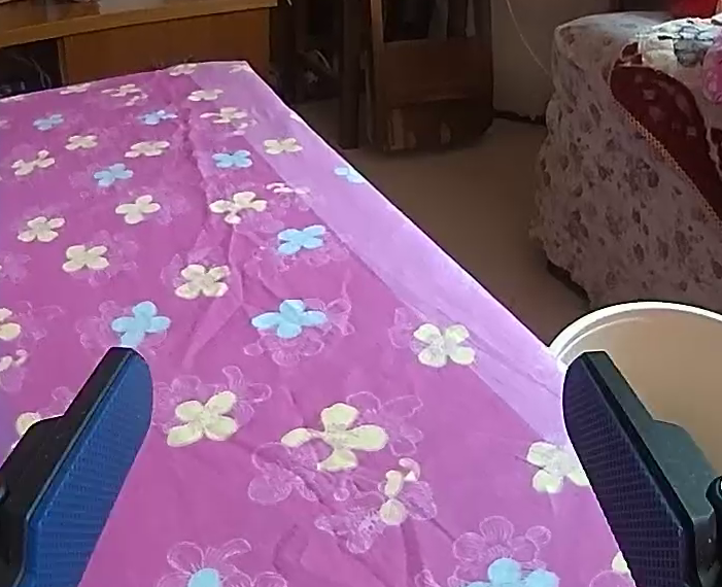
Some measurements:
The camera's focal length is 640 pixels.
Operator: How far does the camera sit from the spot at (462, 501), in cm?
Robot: about 29.2 centimetres
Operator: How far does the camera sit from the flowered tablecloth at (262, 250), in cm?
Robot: about 45.9 centimetres
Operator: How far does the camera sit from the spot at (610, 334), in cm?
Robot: about 54.6 centimetres
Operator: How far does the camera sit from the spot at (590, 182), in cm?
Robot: about 100.6 centimetres
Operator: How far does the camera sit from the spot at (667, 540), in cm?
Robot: about 7.3 centimetres
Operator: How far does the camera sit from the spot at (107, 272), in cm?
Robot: about 42.6 centimetres
